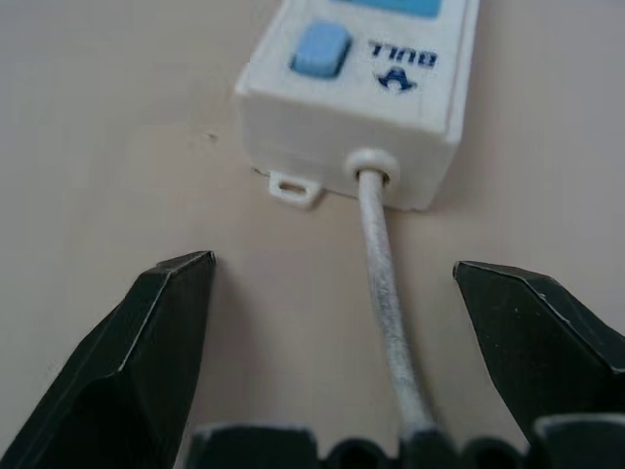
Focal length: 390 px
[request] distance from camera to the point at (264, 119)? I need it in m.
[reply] 0.109 m.
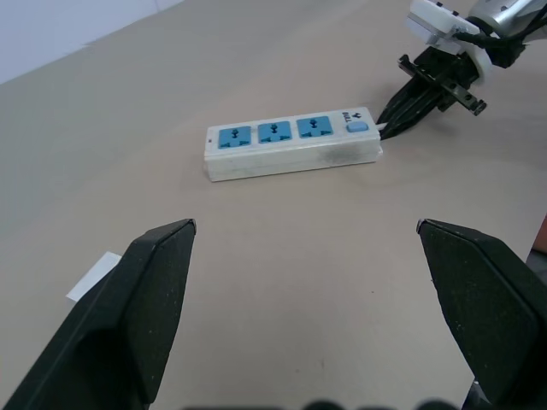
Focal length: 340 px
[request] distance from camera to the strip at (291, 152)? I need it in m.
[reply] 0.326 m.
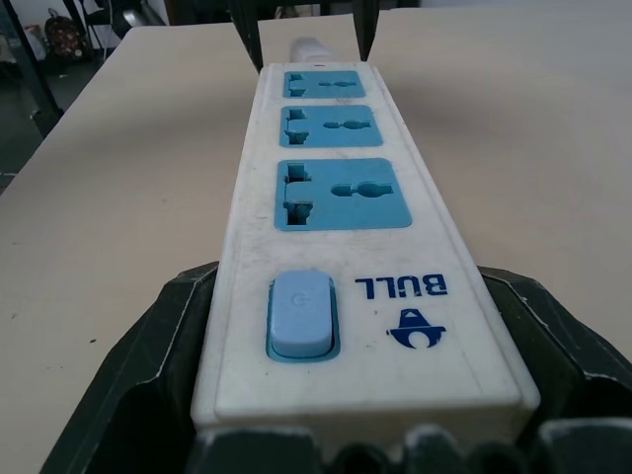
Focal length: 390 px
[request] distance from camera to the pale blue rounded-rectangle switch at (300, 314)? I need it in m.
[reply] 0.067 m.
